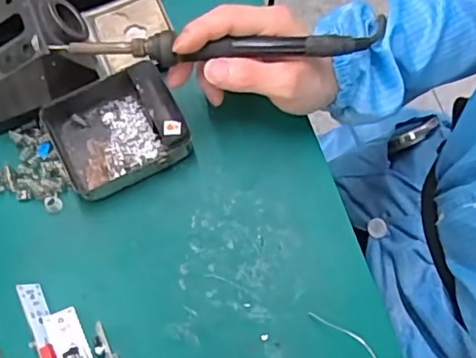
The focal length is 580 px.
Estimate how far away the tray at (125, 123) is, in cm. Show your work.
Edge pixels: (61, 160), (176, 103)
True span across the view ≈ 9.6 cm
Apparent span = √((176 − 61)² + (160 − 103)²) = 128 px
Distance = focal length × true span / apparent span = 580 × 9.6 / 128 = 43.5 cm
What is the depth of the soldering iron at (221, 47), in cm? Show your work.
Edge pixels: (49, 51), (386, 26)
True span across the view ≈ 22.5 cm
Apparent span = √((386 − 49)² + (51 − 26)²) = 338 px
Distance = focal length × true span / apparent span = 580 × 22.5 / 338 = 38.6 cm
